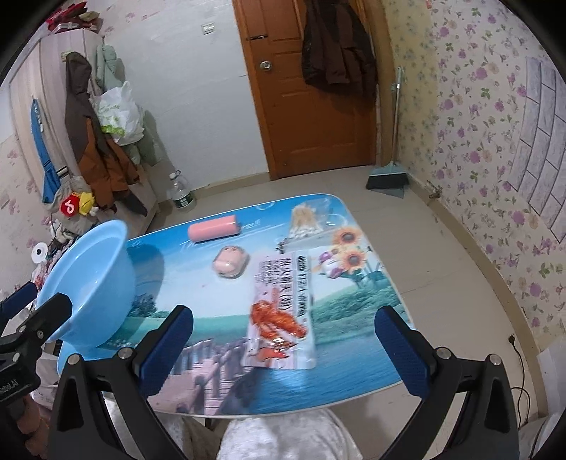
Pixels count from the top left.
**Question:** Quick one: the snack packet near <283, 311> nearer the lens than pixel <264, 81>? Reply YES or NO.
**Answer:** YES

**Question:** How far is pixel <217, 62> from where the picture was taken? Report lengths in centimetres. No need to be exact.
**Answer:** 100

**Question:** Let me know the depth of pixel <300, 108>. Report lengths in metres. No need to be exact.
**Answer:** 1.30

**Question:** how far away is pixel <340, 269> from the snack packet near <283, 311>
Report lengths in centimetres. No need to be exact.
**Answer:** 9

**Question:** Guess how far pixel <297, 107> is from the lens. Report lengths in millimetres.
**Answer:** 1297

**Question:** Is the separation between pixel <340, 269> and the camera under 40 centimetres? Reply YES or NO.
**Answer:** YES

